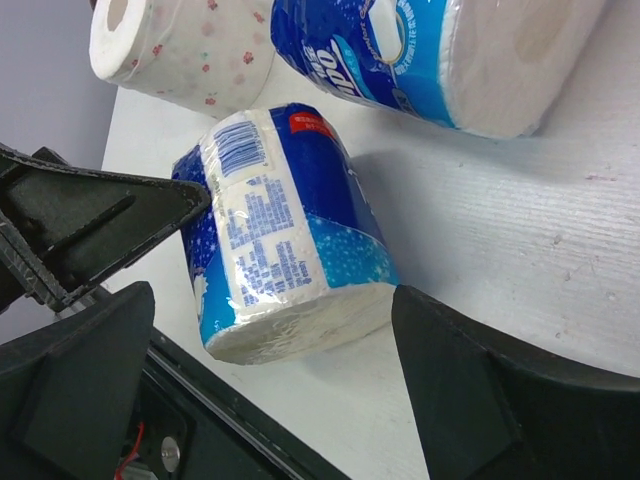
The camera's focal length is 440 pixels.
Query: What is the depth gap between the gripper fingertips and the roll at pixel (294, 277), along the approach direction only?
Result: 2.5 cm
